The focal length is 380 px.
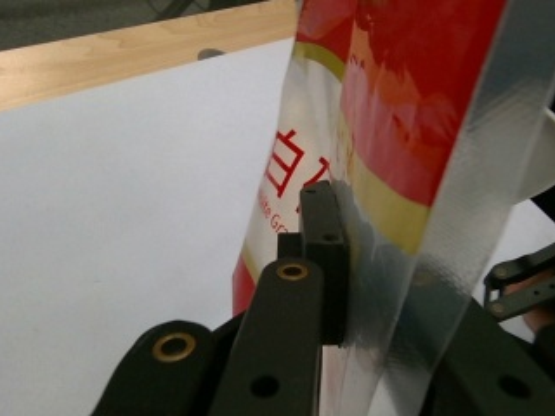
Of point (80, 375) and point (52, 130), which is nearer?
point (80, 375)

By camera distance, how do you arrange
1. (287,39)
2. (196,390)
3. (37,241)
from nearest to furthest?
1. (196,390)
2. (37,241)
3. (287,39)

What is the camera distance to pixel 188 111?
1.243 ft

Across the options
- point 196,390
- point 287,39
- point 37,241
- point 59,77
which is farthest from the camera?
point 287,39

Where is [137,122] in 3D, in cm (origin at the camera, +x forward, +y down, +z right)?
(34.9, -7.8, -12.7)

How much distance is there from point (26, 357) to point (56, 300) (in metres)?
0.04

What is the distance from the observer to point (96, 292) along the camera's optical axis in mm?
261

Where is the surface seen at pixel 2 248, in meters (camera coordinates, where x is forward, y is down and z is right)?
(0.253, 0.027, -0.180)

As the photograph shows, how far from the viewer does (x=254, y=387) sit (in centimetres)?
5.2

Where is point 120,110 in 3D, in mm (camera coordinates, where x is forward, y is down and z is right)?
(349, -89, -142)

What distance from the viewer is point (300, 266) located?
78 mm

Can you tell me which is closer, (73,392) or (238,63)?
(73,392)

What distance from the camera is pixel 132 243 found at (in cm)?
28.8

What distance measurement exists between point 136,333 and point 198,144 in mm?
180

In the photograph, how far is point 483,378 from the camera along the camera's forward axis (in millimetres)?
51

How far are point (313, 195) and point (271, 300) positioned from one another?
0.163 feet

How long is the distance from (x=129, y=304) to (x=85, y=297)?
0.091 ft

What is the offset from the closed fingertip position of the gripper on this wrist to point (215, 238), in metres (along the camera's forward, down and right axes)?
(0.206, 0.023, -0.066)

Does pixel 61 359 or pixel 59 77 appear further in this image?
pixel 59 77

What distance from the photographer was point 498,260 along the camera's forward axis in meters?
0.43

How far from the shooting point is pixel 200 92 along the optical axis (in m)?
0.40

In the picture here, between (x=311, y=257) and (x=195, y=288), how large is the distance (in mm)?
220

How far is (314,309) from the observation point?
0.215 feet

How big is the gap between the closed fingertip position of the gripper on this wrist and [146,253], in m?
0.21

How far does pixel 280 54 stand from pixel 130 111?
0.23 m

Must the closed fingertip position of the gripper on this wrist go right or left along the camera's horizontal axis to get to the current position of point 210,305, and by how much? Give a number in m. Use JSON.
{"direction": "left", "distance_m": 0.065}

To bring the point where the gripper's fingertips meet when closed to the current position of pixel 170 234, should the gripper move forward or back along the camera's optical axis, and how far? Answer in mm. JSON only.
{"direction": "forward", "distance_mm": 192}
